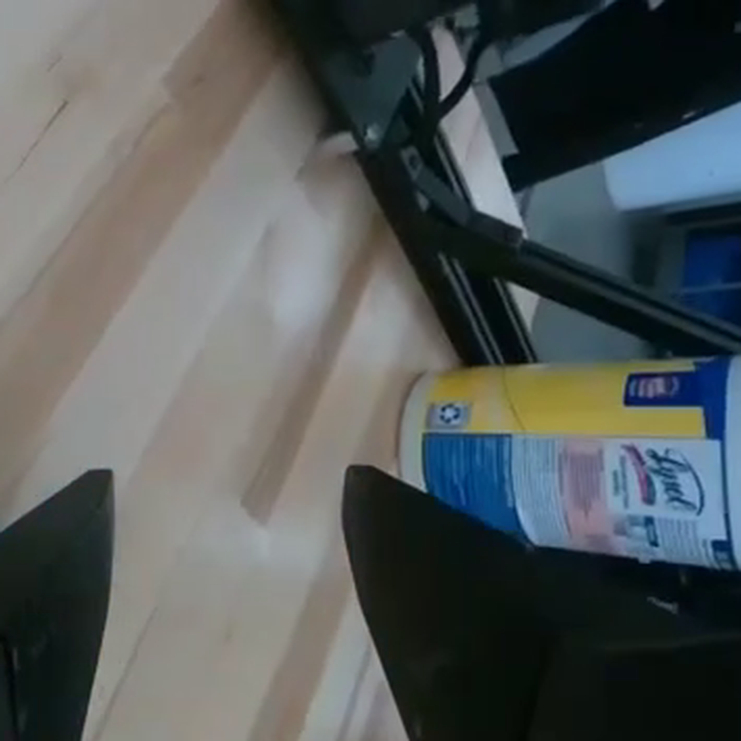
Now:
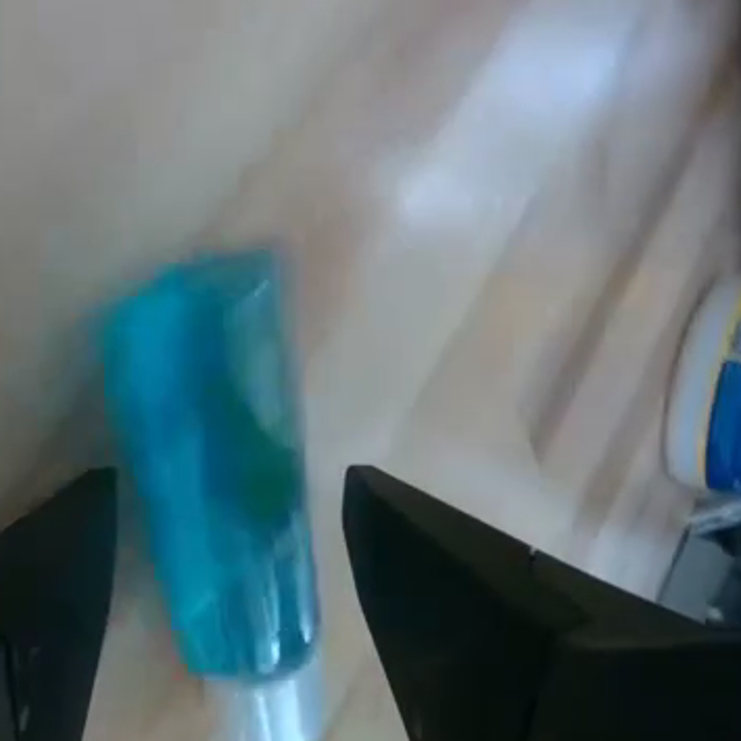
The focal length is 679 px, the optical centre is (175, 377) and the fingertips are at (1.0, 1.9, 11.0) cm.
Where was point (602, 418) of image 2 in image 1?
[328, 485]
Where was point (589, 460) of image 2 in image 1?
[323, 518]
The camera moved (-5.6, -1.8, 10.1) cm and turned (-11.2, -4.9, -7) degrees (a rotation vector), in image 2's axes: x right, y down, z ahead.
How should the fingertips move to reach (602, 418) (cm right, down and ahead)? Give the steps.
Match in image 1: (328, 485)
Lens distortion: small
Corrected for the turn = (328, 485) rotated by (11.2, 4.9, 7) degrees = (381, 374)
Shift in x = 381 - 602 = -221 px
Pixels from centre = 381 - 175 = 206 px
Depth = (focal length * move right - pixels from centre * move ahead) / shift = (679 * (-5.6) - 206 * 10.1) / (-221) = (-3802.4 - 2080.6) / (-221) = -5883 / (-221) = 26.6 cm
Right of the camera: about 16.9 cm
Down from the camera: about 1.6 cm
Offset = (right, down, depth) - fingertips = (16.9, 1.6, 26.6) - (1.0, 1.9, 11.0) = (15.9, -0.3, 15.6) cm
Would closing now pinch that exact spot? no
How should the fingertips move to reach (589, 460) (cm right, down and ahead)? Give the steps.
Match in image 1: (323, 518)
Lens distortion: small
Corrected for the turn = (323, 518) rotated by (11.2, 4.9, 7) degrees = (370, 405)
Shift in x = 370 - 589 = -219 px
Pixels from centre = 370 - 175 = 195 px
Depth = (focal length * move right - pixels from centre * move ahead) / shift = (679 * (-5.6) - 195 * 10.1) / (-219) = (-3802.4 - 1969.5) / (-219) = -5771.9 / (-219) = 26.4 cm
Right of the camera: about 16.3 cm
Down from the camera: about 3.2 cm
Offset = (right, down, depth) - fingertips = (16.3, 3.2, 26.4) - (1.0, 1.9, 11.0) = (15.3, 1.3, 15.4) cm
Would closing now pinch that exact spot? no
